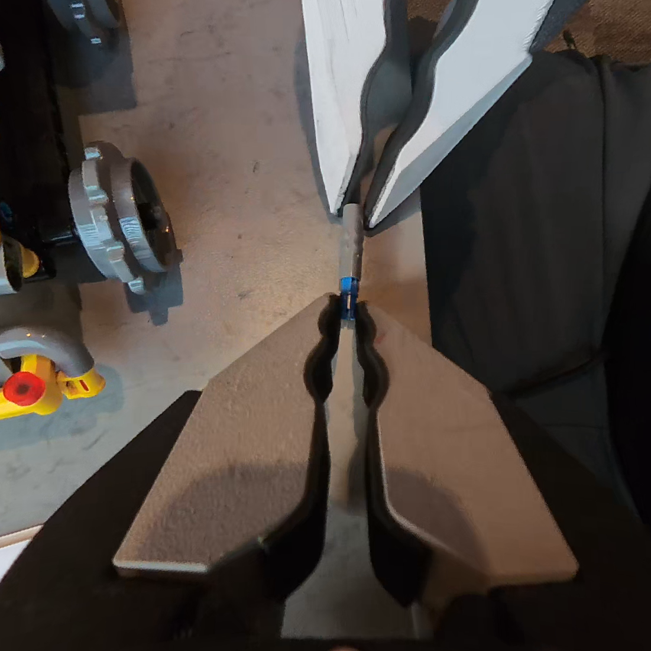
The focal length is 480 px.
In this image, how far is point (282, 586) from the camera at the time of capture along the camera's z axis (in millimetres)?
71

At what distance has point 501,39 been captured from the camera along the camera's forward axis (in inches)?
4.89

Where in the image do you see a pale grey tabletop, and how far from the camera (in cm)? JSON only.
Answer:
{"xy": [212, 87], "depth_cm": 16.9}

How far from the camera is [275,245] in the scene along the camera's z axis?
159 mm

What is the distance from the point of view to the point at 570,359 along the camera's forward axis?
0.856 feet

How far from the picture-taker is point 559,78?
0.292 metres

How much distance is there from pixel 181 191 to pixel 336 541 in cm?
12.1

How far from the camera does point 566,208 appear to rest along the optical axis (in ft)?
0.888

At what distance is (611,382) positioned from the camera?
0.260m

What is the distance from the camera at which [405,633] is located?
0.135 meters

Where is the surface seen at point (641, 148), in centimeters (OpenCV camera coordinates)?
(18.5, -10.2, 27.2)

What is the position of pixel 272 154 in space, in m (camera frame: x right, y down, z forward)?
(-0.017, -0.057, 0.165)
